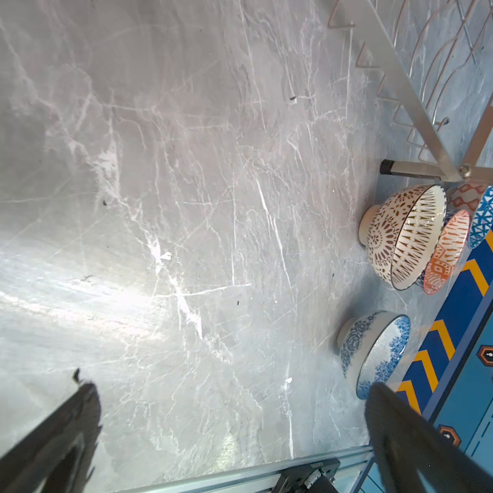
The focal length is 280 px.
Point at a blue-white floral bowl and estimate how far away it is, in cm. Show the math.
Pixel: (374, 336)
Edges: (350, 384), (386, 311)
Span in the image = √((386 - 350)² + (384 - 311)²) = 81 px
Physical span ≈ 9.6 cm
Distance = focal length × physical span / span in the image = 280 × 9.6 / 81 = 33.2 cm
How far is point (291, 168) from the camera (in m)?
0.242
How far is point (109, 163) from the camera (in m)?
0.160
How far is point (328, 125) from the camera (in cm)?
25.2
